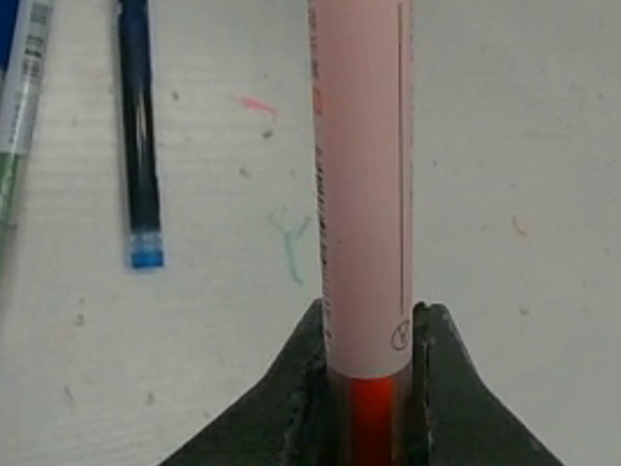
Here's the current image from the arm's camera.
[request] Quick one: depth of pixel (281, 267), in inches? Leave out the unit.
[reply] 12.2
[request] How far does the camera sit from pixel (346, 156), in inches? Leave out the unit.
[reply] 3.4
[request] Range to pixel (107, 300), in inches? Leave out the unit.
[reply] 11.3
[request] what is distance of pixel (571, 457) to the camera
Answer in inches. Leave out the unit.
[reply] 13.9
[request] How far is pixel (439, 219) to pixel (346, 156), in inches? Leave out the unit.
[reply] 10.0
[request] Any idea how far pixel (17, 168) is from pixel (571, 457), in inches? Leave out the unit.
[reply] 9.1
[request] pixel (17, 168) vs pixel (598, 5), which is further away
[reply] pixel (598, 5)
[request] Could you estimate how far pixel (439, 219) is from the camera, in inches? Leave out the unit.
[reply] 13.3
